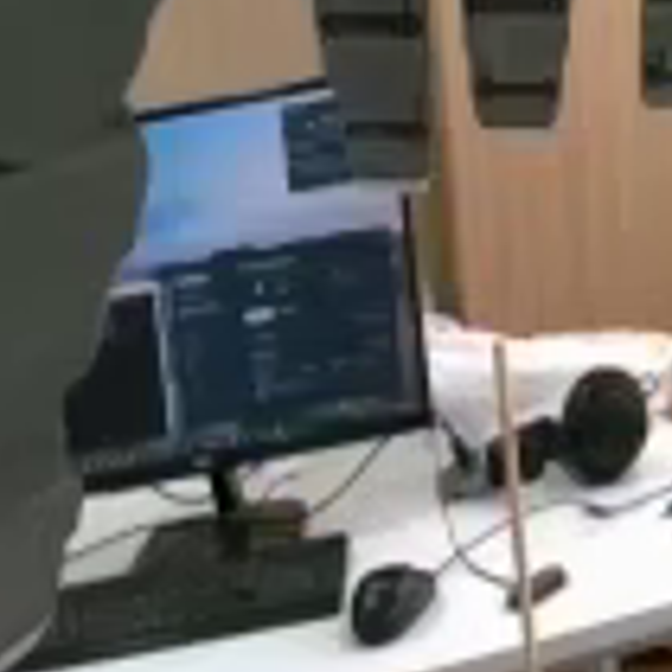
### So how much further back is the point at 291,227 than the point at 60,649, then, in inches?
7.6 inches

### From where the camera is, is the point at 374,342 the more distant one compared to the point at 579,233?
nope

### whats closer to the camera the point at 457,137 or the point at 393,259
the point at 393,259

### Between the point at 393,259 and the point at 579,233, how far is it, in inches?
66.2 inches

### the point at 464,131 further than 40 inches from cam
yep

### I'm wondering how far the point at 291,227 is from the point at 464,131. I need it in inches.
61.3 inches

